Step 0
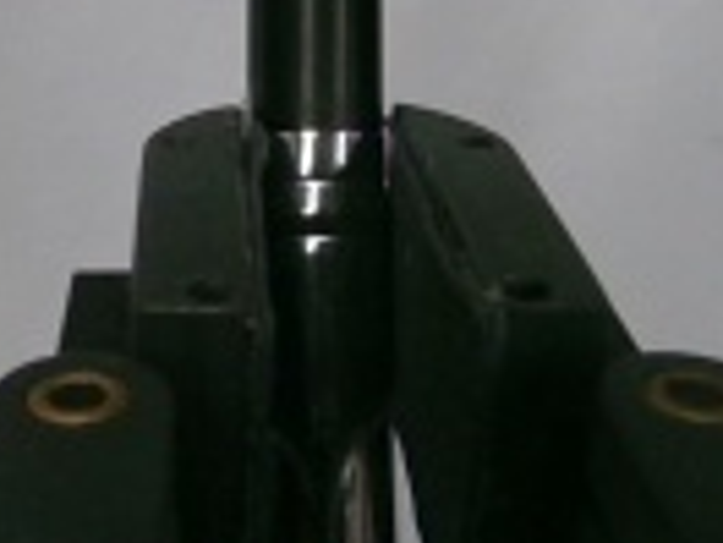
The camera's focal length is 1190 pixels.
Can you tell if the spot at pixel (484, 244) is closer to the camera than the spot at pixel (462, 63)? yes
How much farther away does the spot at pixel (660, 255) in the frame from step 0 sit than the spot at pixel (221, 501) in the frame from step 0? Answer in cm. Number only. 13.4
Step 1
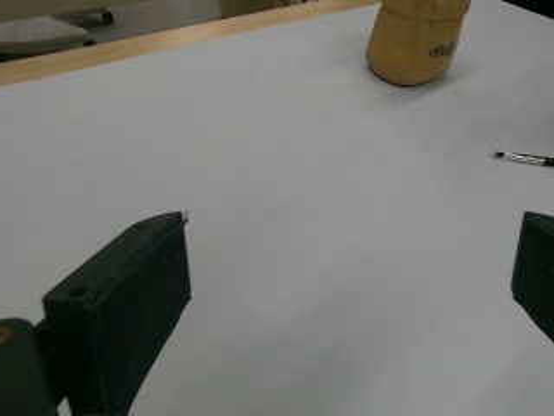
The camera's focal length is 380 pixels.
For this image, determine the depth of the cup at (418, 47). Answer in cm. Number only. 31.1
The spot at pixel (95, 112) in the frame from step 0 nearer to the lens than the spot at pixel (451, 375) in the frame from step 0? no
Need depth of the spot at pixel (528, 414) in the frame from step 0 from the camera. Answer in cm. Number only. 7.2
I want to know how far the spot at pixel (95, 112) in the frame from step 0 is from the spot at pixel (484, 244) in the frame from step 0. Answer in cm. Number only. 13.7
